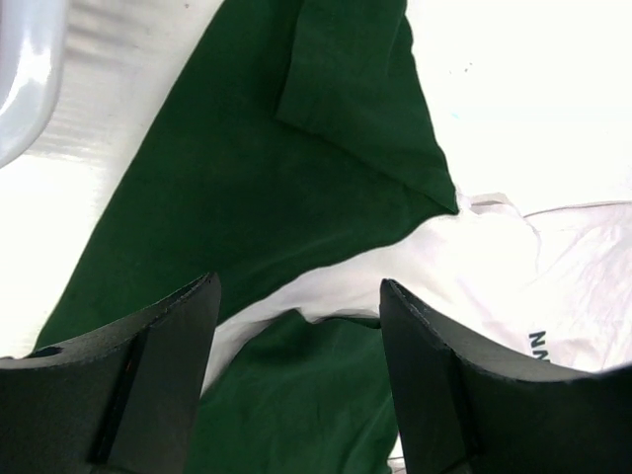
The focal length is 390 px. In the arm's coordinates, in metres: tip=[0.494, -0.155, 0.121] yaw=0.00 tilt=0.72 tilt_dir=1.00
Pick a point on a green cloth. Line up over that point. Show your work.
Green cloth: at (306, 382)
Where the gripper would land: (236, 224)
Gap right in the picture ≈ 0.048 m
Gap up in the picture ≈ -0.133 m
Picture right, in the arm's axes = (cos(yaw), sin(yaw)) = (cos(0.00), sin(0.00)) = (1.000, 0.000)
Picture up, in the arm's axes = (-sin(yaw), cos(yaw)) = (0.000, 1.000)
Move = gap right × picture right + gap up × picture up = 0.048 × (1.000, 0.000) + (-0.133) × (0.000, 1.000) = (0.048, -0.133) m
Goal = tip + move = (0.494, -0.155) + (0.048, -0.133) = (0.542, -0.288) m
Distance to move = √(0.048² + (-0.133)²) = 0.141 m
Lined up before the move (within 0.02 m)? 0.141 ≥ 0.02, so no
